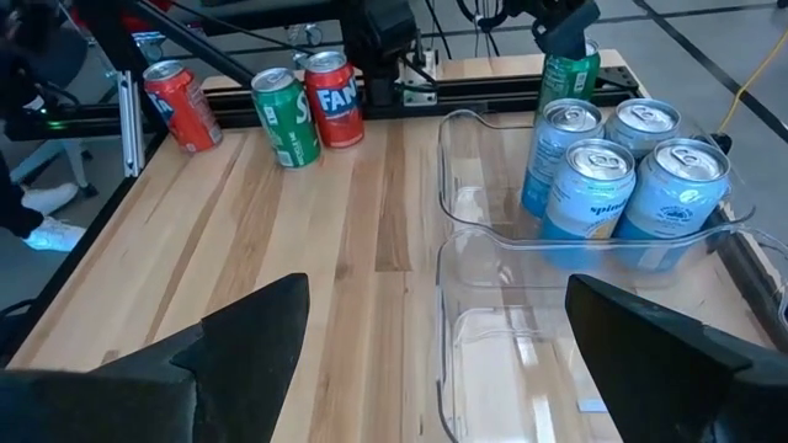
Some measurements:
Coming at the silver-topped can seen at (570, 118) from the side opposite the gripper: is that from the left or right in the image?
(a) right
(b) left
(a) right
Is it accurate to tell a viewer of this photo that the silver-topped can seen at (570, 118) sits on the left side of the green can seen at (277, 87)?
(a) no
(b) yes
(a) no
